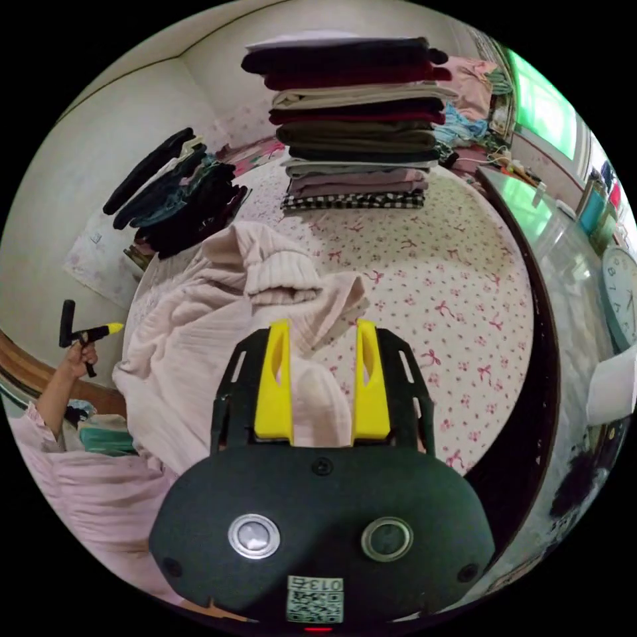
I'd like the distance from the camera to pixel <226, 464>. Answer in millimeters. 43 mm, roughly.
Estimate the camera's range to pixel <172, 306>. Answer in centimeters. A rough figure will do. Close to 40 cm.
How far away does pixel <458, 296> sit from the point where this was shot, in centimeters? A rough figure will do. The camera is 26 cm from pixel <458, 296>.
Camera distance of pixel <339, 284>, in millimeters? Depth: 267 mm.
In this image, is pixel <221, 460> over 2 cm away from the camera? yes
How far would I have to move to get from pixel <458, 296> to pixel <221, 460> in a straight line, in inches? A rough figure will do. Approximately 14 in.
